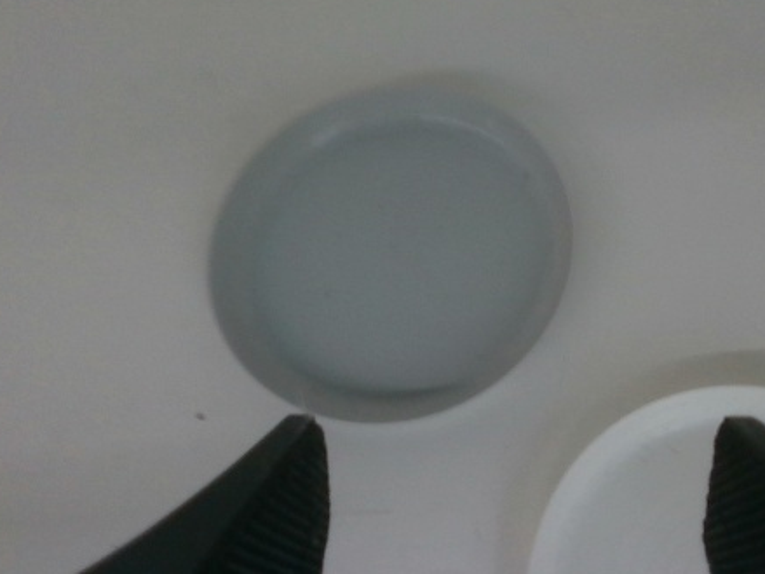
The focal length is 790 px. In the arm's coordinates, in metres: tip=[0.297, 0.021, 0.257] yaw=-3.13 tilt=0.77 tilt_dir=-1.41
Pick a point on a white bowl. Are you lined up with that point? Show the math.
White bowl: pixel (650, 496)
Where the gripper would land, going straight down: (568, 553)
Gap right in the picture ≈ 0.038 m
Gap up in the picture ≈ 0.025 m
Picture right, in the arm's axes = (cos(yaw), sin(yaw)) = (cos(-3.13), sin(-3.13)) = (-1.000, -0.012)
Picture up, in the arm's axes = (-sin(yaw), cos(yaw)) = (0.012, -1.000)
Move = gap right · picture right + gap up · picture up = 0.038 · (-1.000, -0.012) + 0.025 · (0.012, -1.000) = (-0.038, -0.025) m
Target = tip + move = (0.297, 0.021) + (-0.038, -0.025) = (0.259, -0.004) m
Length of the move = √((-0.038)² + (-0.025)²) = 0.045 m
Lined up (within 0.02 m)? 0.045 ≥ 0.02, so no
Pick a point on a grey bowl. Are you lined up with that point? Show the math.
Grey bowl: pixel (392, 269)
Where the gripper would land, going straight down: (568, 553)
Gap right in the picture ≈ -0.086 m
Gap up in the picture ≈ 0.139 m
Picture right, in the arm's axes = (cos(yaw), sin(yaw)) = (cos(-3.13), sin(-3.13)) = (-1.000, -0.012)
Picture up, in the arm's axes = (-sin(yaw), cos(yaw)) = (0.012, -1.000)
Move = gap right · picture right + gap up · picture up = -0.086 · (-1.000, -0.012) + 0.139 · (0.012, -1.000) = (0.088, -0.138) m
Target = tip + move = (0.297, 0.021) + (0.088, -0.138) = (0.385, -0.117) m
Length of the move = √(0.088² + (-0.138)²) = 0.164 m
Lined up (within 0.02 m)? 0.164 ≥ 0.02, so no
